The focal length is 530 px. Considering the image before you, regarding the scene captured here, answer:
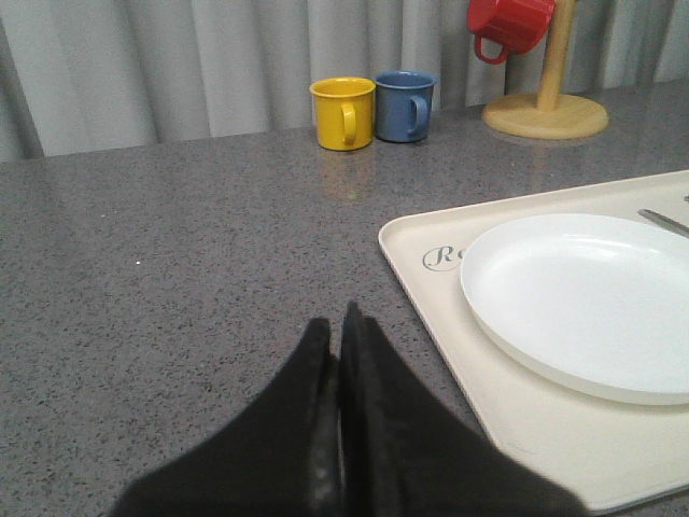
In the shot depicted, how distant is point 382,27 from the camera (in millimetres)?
674

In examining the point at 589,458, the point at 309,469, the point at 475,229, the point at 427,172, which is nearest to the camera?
the point at 309,469

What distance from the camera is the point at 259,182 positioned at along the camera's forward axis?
0.553 meters

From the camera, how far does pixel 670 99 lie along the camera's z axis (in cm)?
72.2

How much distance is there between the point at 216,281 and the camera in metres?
0.401

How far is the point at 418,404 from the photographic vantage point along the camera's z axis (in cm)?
8.1

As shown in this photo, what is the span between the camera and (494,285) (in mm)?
375

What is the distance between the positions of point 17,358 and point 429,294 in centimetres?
27.2

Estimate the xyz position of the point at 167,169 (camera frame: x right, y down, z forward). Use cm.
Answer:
(-19.9, -7.2, 59.1)

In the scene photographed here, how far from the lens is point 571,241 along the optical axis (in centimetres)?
41.2

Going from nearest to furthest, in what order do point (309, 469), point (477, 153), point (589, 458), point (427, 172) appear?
point (309, 469), point (589, 458), point (427, 172), point (477, 153)

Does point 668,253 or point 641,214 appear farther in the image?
point 641,214

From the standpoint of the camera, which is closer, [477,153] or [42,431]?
[42,431]

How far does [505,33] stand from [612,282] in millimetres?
332

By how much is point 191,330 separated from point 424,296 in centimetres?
16.1

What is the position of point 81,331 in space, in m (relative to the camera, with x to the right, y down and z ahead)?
(-0.178, 0.065, 0.358)

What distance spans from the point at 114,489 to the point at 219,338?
0.108 m

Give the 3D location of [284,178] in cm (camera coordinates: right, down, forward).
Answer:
(-6.5, -6.0, 56.1)

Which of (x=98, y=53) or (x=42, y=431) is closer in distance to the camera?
(x=42, y=431)

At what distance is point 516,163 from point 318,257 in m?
0.268

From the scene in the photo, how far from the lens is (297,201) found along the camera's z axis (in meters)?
0.510

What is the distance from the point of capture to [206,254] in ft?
1.426

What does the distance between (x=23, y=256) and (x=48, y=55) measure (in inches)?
10.37
